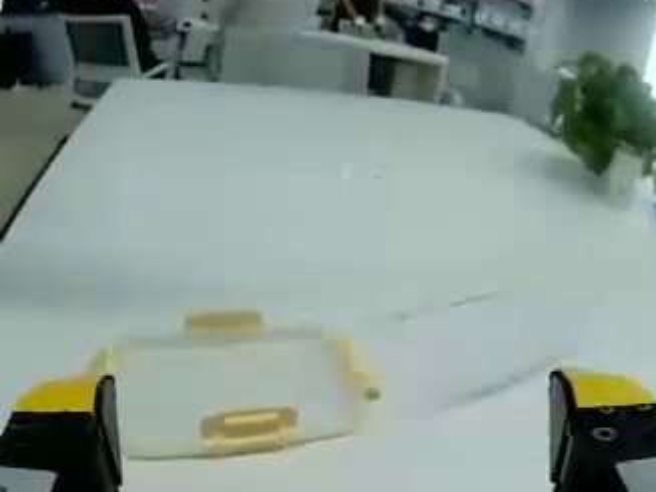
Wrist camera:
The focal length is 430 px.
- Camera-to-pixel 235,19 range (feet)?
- approximately 7.1 feet
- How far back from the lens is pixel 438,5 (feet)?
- approximately 13.9 feet
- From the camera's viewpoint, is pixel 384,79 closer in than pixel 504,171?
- no
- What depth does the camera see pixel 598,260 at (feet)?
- approximately 1.8 feet
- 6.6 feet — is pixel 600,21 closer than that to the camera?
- no
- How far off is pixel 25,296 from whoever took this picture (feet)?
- approximately 1.0 feet
